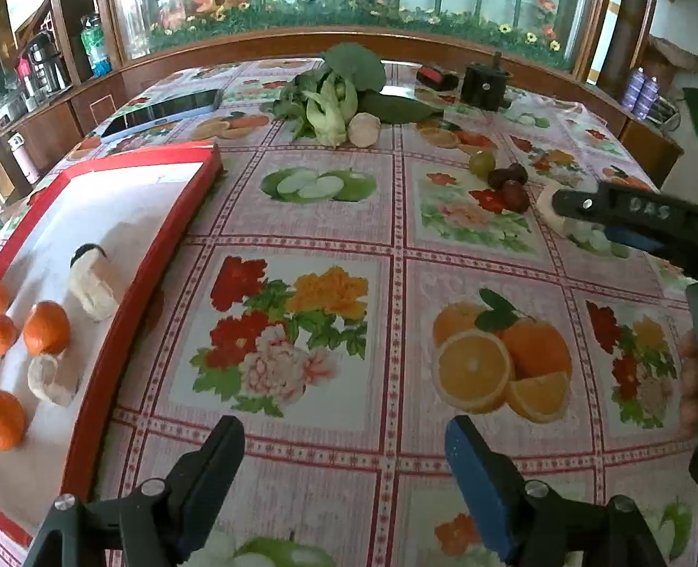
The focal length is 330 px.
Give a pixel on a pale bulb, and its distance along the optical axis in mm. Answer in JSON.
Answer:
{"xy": [363, 129], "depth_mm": 268}

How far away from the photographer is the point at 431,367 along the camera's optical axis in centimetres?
15.8

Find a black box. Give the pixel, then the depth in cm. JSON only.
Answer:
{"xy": [484, 86], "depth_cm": 36.3}

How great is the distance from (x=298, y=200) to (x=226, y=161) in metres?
0.10

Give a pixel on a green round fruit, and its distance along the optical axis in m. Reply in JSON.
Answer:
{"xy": [482, 163], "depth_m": 0.258}

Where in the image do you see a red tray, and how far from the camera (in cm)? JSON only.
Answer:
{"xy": [154, 262], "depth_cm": 16.6}

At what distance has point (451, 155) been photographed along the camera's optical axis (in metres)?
0.29

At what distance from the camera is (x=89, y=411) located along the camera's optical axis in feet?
0.36

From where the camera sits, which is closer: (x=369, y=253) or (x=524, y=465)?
(x=524, y=465)

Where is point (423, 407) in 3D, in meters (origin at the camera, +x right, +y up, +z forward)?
(0.035, -0.057, 0.145)

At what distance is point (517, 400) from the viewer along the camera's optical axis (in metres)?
0.15

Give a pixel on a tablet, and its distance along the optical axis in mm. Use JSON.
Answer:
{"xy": [170, 113], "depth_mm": 341}

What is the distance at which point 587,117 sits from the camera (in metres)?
0.41

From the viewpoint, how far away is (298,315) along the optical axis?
0.570 feet

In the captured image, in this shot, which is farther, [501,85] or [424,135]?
[501,85]

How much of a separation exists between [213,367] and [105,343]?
2.25 inches

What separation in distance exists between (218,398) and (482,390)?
0.13 m

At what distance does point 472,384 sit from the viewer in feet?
0.50

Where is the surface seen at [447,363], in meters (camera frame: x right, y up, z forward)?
(0.050, -0.040, 0.160)

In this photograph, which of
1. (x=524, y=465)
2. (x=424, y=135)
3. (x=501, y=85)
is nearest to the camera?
(x=524, y=465)

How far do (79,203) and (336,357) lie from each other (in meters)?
0.30

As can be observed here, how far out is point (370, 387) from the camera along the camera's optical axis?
151 mm
